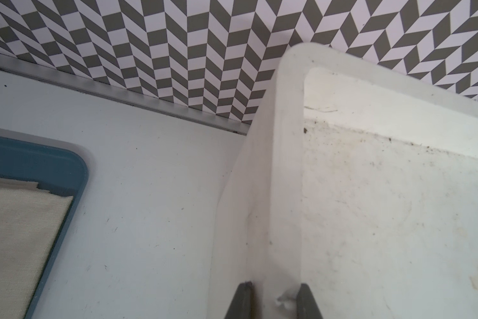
The blue tray at pixel (24, 157) is positioned to the gripper's left.
In camera coordinates, the blue tray at pixel (24, 157) has a depth of 27.8 cm.
